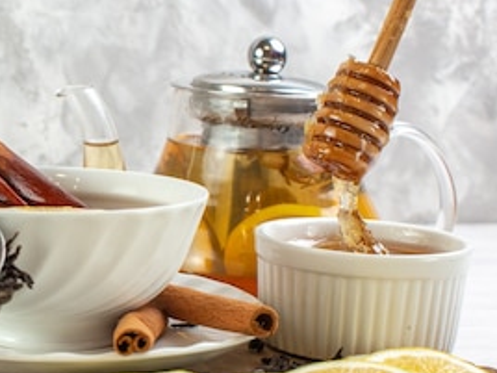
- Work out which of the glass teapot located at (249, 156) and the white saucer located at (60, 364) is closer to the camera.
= white saucer
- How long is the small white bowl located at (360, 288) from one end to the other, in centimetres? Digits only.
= 7.3
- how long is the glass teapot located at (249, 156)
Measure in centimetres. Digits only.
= 16.3
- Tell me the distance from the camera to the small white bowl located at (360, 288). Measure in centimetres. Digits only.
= 73.7
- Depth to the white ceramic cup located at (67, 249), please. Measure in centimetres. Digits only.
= 69.5
